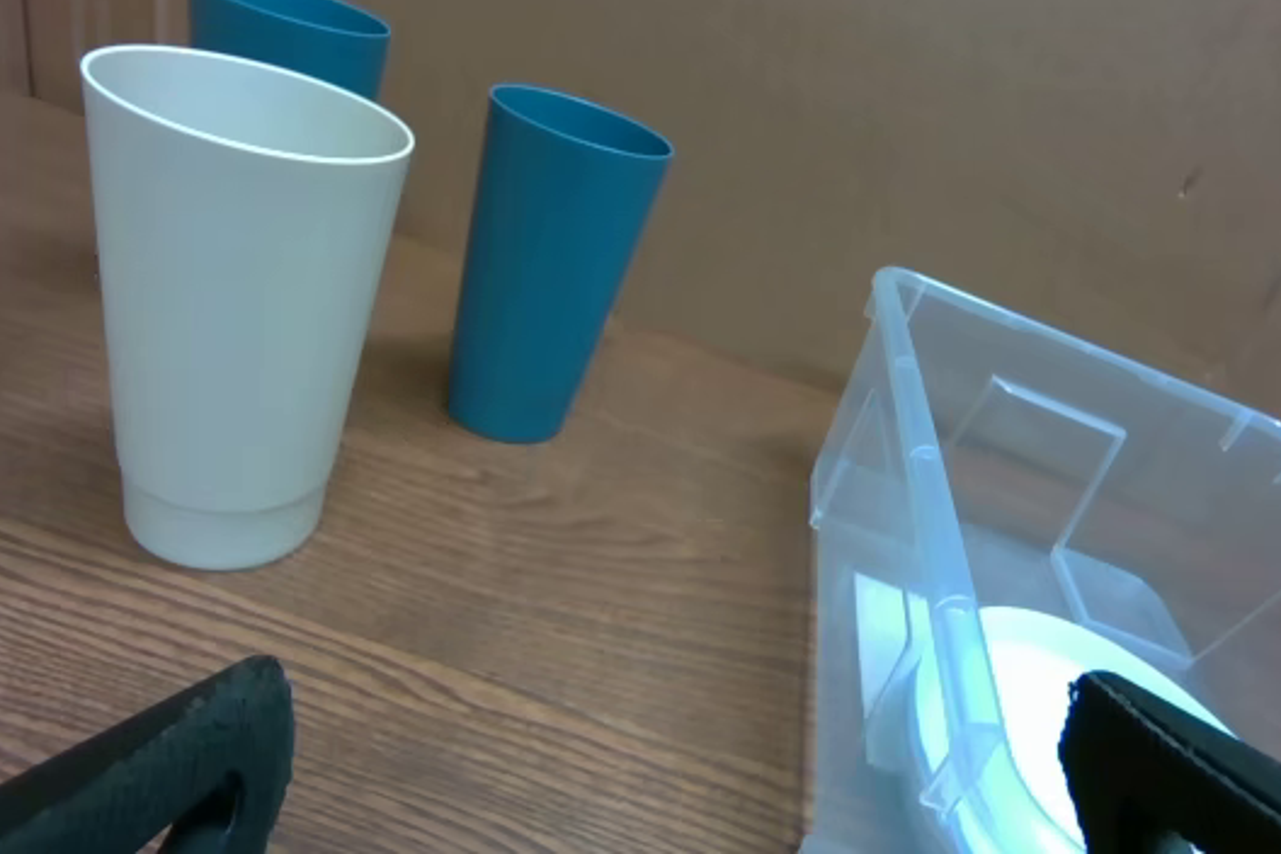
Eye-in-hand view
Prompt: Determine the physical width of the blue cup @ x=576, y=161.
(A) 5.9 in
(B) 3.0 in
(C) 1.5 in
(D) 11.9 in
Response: (B)

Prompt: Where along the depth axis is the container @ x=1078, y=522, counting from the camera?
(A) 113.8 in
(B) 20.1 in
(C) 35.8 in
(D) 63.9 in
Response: (B)

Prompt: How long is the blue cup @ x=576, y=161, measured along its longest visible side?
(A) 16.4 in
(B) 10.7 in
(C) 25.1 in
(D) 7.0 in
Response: (D)

